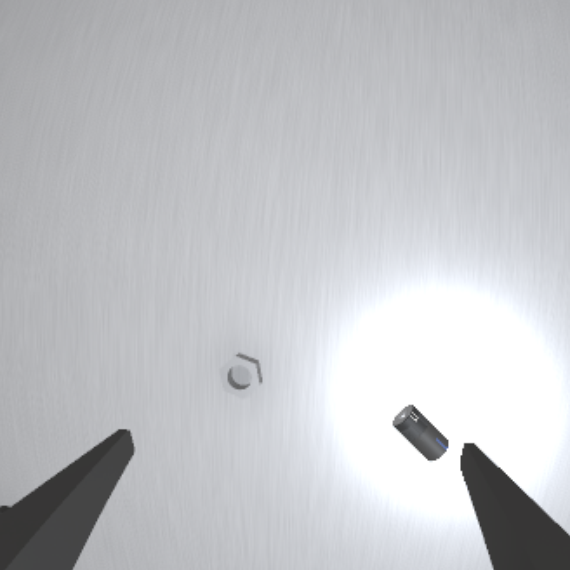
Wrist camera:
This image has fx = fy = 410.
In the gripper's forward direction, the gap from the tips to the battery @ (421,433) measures 19.6 cm.
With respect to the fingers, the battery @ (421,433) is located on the right.
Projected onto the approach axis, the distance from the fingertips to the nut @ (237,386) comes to 21.6 cm.
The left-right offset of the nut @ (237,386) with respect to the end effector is 7.3 cm left.
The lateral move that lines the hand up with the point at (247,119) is 6.7 cm left.
